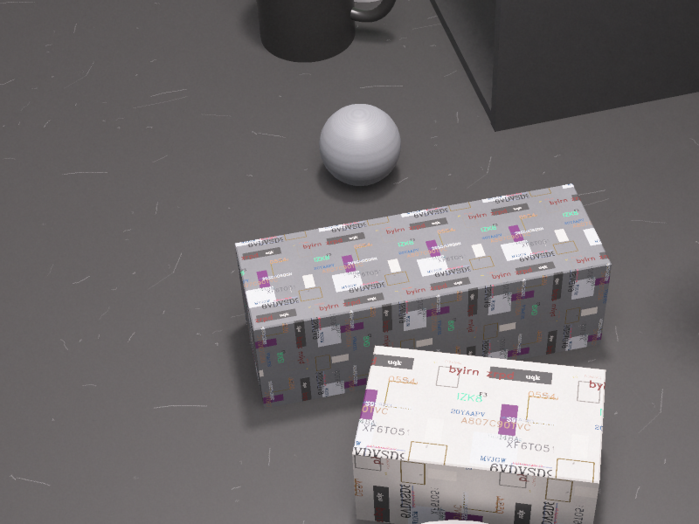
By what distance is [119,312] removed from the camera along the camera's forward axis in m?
0.879

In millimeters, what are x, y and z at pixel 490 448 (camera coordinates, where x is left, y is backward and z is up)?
(-74, -714, -98)

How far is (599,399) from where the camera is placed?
73.4cm

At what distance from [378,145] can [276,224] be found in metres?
0.089

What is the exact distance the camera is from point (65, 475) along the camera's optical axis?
0.791 meters

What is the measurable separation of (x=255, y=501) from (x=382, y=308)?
0.132 meters

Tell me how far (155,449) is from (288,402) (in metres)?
0.084

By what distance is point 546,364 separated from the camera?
2.469 ft

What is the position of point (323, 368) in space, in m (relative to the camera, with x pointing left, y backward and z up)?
(0.015, -0.803, -0.063)

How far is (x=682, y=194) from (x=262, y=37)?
1.150 feet

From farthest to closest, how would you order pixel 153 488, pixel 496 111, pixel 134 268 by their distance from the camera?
pixel 496 111 → pixel 134 268 → pixel 153 488

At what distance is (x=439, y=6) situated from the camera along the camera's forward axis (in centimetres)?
108.0

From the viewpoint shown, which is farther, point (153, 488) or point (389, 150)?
point (389, 150)

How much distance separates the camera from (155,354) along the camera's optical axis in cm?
85.3

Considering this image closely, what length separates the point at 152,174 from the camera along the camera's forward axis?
0.971 m

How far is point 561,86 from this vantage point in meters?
0.972

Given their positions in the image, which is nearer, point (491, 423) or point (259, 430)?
point (491, 423)
